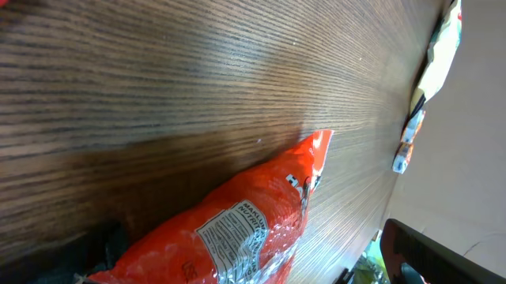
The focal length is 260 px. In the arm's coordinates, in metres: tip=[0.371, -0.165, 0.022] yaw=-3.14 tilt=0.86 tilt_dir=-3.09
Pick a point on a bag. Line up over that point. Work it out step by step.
Bag: at (227, 241)
Spot straight below the gripper: (234, 222)
Gap right in the picture ≈ -0.007 m
Gap up in the picture ≈ -0.002 m
Picture right, in the arm's axes = (cos(yaw), sin(yaw)) = (cos(-3.14), sin(-3.14)) = (-1.000, -0.002)
Picture up, in the arm's axes = (-sin(yaw), cos(yaw)) = (0.002, -1.000)
Move = gap right × picture right + gap up × picture up = -0.007 × (-1.000, -0.002) + (-0.002) × (0.002, -1.000) = (0.007, 0.002) m
New position = tip + move = (0.371, -0.165) + (0.007, 0.002) = (0.378, -0.163) m
Length of the move = √(0.007² + 0.002²) = 0.007 m
Lined up before moving (within 0.02 m)? 0.007 < 0.02, so yes
